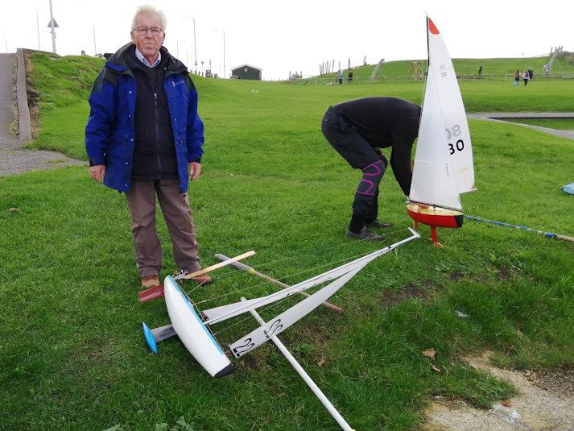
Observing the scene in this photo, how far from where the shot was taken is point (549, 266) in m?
5.21

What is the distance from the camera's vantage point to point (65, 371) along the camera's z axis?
320 centimetres

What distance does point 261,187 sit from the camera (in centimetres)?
800

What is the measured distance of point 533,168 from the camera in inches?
390

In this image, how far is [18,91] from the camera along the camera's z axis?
1769 centimetres

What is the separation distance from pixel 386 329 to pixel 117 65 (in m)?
3.09

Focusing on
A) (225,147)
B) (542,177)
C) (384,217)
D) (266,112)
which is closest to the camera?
(384,217)

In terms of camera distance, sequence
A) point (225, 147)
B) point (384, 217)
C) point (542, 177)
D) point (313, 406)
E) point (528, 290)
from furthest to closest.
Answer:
point (225, 147) → point (542, 177) → point (384, 217) → point (528, 290) → point (313, 406)

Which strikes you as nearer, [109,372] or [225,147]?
[109,372]

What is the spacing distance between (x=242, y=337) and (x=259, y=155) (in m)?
7.29

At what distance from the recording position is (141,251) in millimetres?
4274

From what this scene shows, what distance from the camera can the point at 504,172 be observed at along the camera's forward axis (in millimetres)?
9411

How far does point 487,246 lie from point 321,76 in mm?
75440

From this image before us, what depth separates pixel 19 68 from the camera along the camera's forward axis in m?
21.5

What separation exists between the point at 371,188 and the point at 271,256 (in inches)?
55.1

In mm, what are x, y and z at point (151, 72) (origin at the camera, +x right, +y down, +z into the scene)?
(-1101, -1160, 3813)

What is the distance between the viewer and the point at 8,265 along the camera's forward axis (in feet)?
15.1

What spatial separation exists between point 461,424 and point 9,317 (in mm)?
3527

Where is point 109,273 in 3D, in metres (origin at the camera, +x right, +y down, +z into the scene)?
(-1.72, 0.56, 4.53)

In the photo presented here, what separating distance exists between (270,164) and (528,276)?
19.5 feet

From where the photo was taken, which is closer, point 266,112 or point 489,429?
point 489,429

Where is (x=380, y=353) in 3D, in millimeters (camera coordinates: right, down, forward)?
(755, 1113, 3775)

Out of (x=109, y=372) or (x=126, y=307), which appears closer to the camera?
(x=109, y=372)
